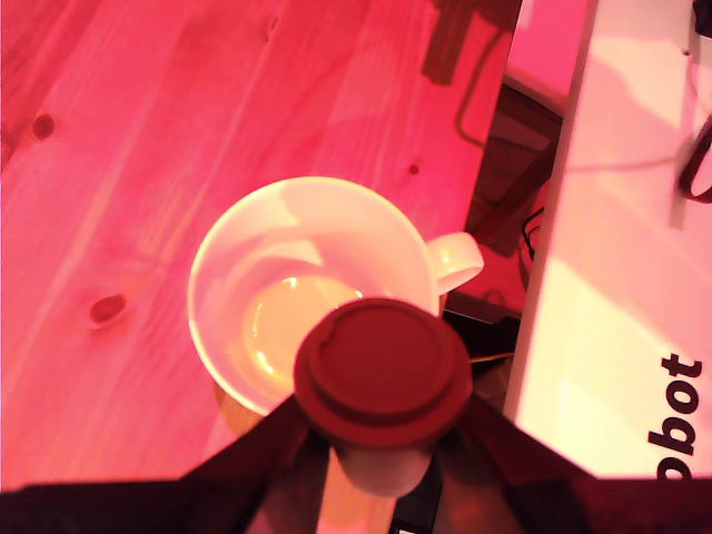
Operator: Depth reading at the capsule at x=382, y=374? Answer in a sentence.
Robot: From the lens, the capsule at x=382, y=374 is about 0.087m away.
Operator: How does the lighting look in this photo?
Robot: Strong pinkish-red tint, with overexposed bright areas.
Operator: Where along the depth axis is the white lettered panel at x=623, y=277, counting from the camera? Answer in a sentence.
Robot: In this image, the depth of the white lettered panel at x=623, y=277 is roughly 0.259m.
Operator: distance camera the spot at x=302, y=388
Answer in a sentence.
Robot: The camera is separated from the spot at x=302, y=388 by 0.088m.
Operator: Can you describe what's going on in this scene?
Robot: A gripper at the bottom of the view is holding a round, dark red object near a pale mug. The mug stands on a wooden surface with visible knots and grain. To the right is a white surface with bold printed letters, and some cables and dark items can be seen in the gap between.
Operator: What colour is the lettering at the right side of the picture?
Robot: The lettering is black.
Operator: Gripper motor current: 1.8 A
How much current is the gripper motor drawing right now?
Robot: The gripper motor is drawing 1.8 A.
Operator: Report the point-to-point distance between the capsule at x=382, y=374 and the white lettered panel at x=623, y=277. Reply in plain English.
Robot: Straight-line distance, the capsule at x=382, y=374 to the white lettered panel at x=623, y=277: 0.218m.
